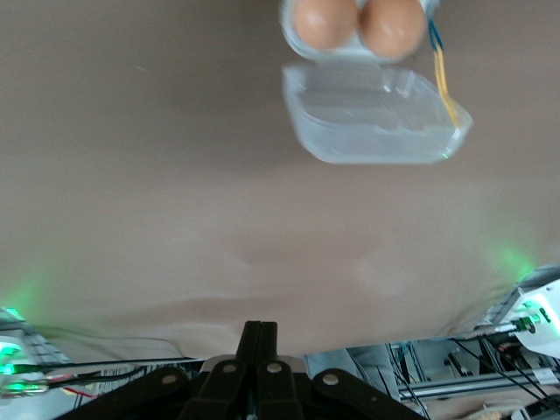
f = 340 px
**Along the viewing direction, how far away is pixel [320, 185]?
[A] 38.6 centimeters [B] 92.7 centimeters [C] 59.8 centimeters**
A

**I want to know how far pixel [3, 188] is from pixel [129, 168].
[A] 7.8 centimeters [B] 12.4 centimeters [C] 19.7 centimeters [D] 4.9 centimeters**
B

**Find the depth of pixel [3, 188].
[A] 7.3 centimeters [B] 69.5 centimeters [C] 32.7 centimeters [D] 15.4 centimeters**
C

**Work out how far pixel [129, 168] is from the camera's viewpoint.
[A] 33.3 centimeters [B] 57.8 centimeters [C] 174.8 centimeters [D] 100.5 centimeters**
A

